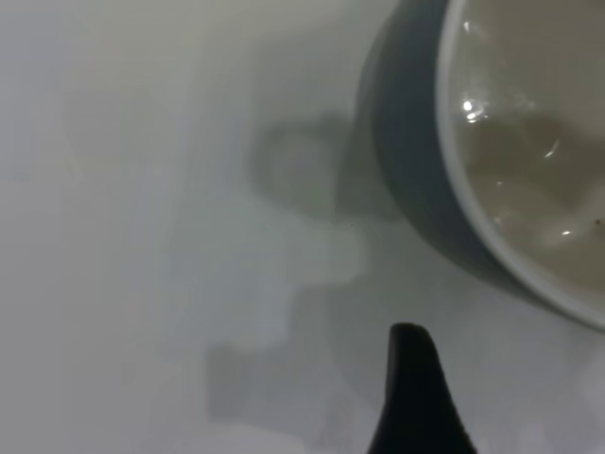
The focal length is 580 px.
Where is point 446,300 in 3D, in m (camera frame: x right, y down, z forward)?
(0.045, 0.022, 0.188)

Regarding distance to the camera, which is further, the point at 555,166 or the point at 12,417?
the point at 12,417

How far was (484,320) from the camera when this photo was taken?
187 millimetres

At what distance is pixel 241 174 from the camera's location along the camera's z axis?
190mm

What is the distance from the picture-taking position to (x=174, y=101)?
0.194 meters

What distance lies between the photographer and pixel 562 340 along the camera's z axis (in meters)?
0.185

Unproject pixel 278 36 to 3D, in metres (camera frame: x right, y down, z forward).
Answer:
(-0.010, -0.064, 0.189)

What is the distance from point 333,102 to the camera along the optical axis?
186 mm

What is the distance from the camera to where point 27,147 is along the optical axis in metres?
0.195

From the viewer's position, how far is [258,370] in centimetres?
19.5

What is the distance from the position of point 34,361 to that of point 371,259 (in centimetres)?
12.2

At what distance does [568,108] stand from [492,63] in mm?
26

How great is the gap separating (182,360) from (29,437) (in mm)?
63

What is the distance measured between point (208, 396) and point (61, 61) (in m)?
0.123

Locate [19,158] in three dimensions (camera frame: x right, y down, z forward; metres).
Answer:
(-0.097, -0.025, 0.195)

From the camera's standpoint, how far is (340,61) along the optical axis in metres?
0.185

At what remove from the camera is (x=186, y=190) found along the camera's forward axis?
192 mm

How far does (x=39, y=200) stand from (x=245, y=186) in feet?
0.229

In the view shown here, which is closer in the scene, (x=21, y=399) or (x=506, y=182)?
(x=506, y=182)

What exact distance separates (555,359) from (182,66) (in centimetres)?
15.4
